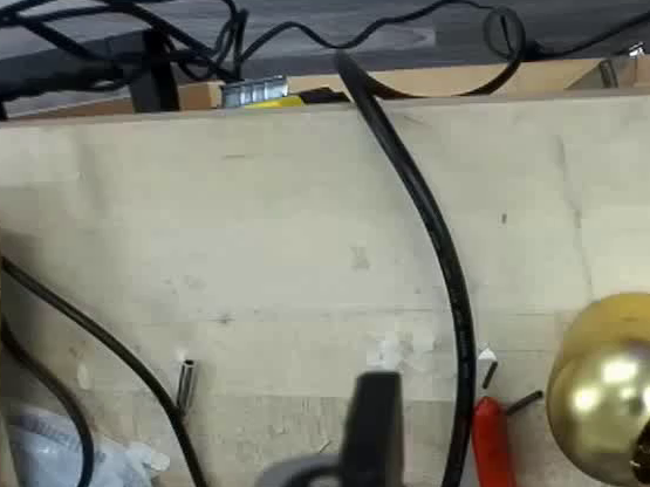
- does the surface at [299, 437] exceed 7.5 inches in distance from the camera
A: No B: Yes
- B
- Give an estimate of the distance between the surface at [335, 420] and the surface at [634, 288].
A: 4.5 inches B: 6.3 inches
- B
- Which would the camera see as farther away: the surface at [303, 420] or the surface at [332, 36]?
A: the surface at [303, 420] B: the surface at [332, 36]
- B
